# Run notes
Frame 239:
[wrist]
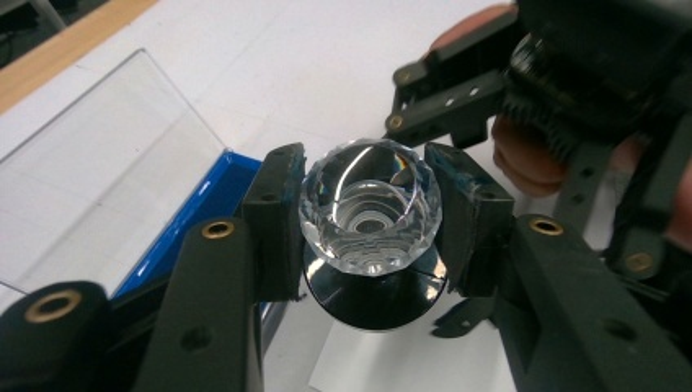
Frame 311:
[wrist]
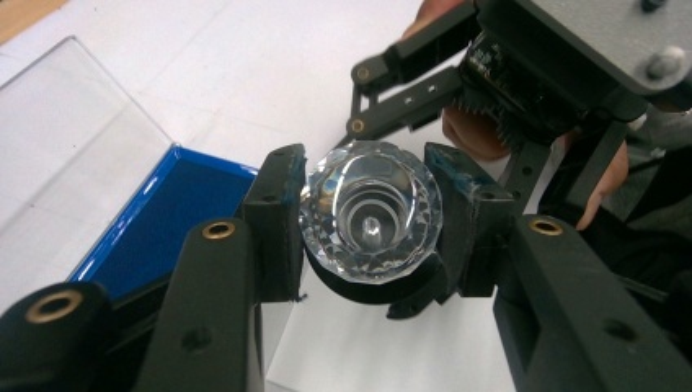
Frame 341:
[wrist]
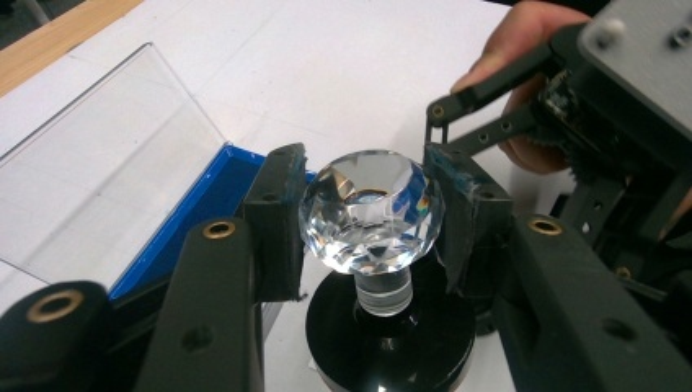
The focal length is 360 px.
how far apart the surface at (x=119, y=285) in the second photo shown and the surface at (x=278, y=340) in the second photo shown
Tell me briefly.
Approximately 9.4 centimeters.
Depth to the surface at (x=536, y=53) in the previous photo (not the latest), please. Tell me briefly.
Somewhere near 10.2 centimeters.
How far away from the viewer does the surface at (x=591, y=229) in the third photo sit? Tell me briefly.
Approximately 14.6 centimeters.
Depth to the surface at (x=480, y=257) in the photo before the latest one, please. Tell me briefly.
Roughly 8.4 centimeters from the viewpoint.
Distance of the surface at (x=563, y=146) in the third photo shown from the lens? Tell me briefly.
It's about 15.3 centimeters away.
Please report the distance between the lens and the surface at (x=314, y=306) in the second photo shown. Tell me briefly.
21.1 centimeters, roughly.
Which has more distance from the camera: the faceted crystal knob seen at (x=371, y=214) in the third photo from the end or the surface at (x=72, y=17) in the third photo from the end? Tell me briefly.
The farther one is the surface at (x=72, y=17) in the third photo from the end.
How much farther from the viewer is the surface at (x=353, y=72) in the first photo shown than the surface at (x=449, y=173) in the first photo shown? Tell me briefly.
Roughly 24.3 centimeters.
